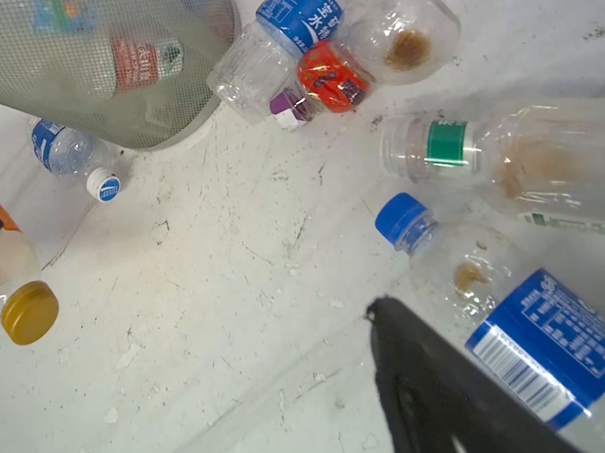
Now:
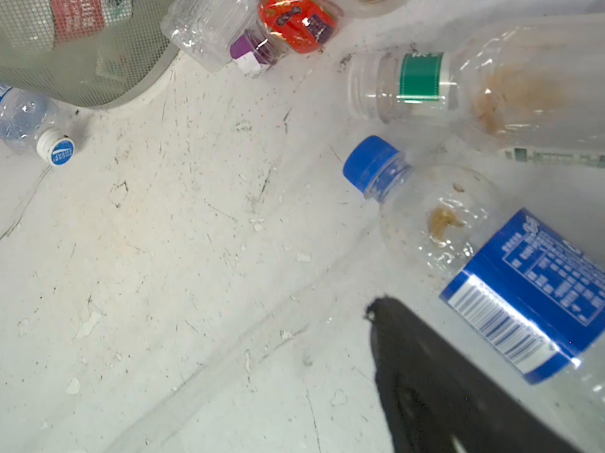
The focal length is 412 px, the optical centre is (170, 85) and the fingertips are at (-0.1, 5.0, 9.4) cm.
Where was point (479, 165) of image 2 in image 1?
[501, 227]
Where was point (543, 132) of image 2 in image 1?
[560, 201]
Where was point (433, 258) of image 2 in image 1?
[459, 308]
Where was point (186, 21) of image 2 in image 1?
[231, 78]
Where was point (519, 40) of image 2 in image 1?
[537, 115]
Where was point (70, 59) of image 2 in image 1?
[124, 106]
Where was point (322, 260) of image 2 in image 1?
[354, 307]
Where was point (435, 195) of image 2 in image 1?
[461, 251]
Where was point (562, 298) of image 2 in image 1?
[576, 351]
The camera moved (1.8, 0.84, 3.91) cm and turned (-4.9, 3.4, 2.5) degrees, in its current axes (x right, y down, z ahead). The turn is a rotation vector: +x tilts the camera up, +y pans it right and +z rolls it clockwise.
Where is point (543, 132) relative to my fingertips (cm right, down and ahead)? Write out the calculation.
Match in image 1: (560, 201)
Lens distortion: small
Corrected for the turn = (560, 201) rotated by (4.9, -3.4, -2.5) degrees = (513, 144)
Shift in x = 513 - 543 = -30 px
Pixels from centre = 513 - 170 = 343 px
Depth = (focal length * move right - pixels from centre * move ahead) / shift = (412 * 1.8 - 343 * 3.91) / (-30) = (741.6 - 1341.13) / (-30) = -599.53 / (-30) = 20.0 cm
Right of the camera ≈ 18.2 cm
Down from the camera ≈ 2.1 cm
From the fingertips = (right, down, depth) - fingertips = (18.2, 2.1, 20.0) - (-0.1, 5.0, 9.4) = (18.3, -2.9, 10.6) cm
Between the fingers? no
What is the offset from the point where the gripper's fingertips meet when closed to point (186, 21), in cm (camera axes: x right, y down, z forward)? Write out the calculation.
Match in image 1: (231, 78)
Lens distortion: small, but non-square pixels can throw off triangulation
Estimated depth ≈ 31.4 cm
Right of the camera ≈ 1.3 cm
Down from the camera ≈ -4.6 cm
From the fingertips = (right, down, depth) - fingertips = (1.3, -4.6, 31.4) - (-0.1, 5.0, 9.4) = (1.4, -9.6, 22.0) cm
Between the fingers? no
